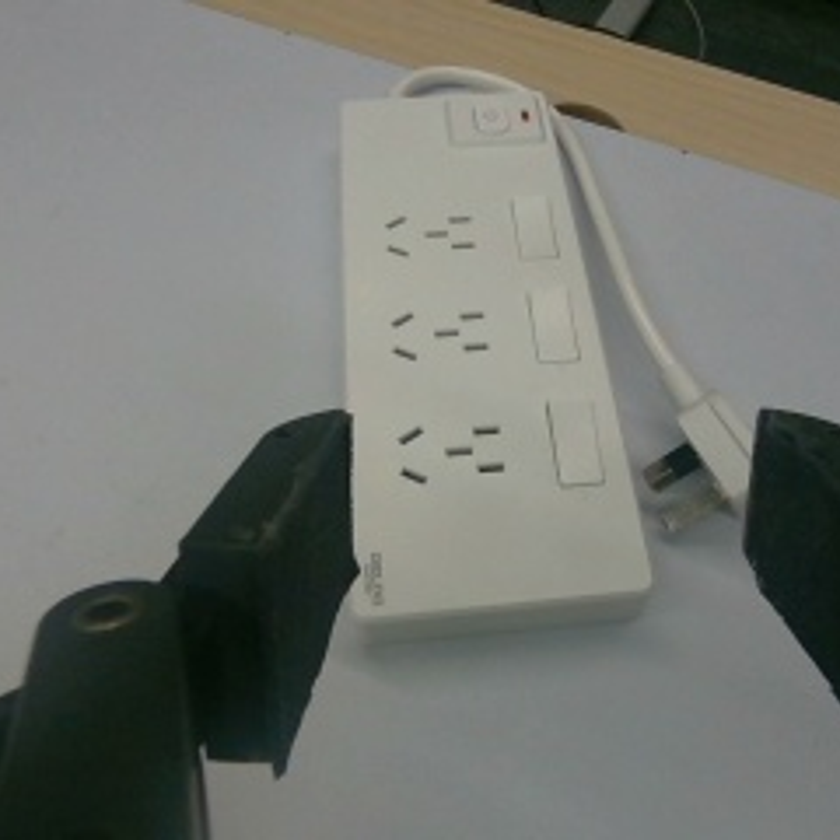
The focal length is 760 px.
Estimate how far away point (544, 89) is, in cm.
39.0
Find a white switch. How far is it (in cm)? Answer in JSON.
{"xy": [572, 411], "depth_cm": 23.9}
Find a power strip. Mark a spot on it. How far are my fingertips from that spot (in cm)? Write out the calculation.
Where the fingertips would meet: at (541, 463), depth ≈ 11.2 cm
Power strip: at (502, 547), depth ≈ 21.8 cm
Ahead = object depth − fingertip depth = 21.8 − 11.2 = 10.6 cm
Right of the fingertips ≈ -0.3 cm
Down from the fingertips ≈ 3.0 cm
Total distance = √(ahead² + right² + down²) = √(10.6² + (-0.3)² + 3.0²) = 11.0 cm
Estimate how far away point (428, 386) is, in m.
0.243
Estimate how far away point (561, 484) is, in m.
0.227
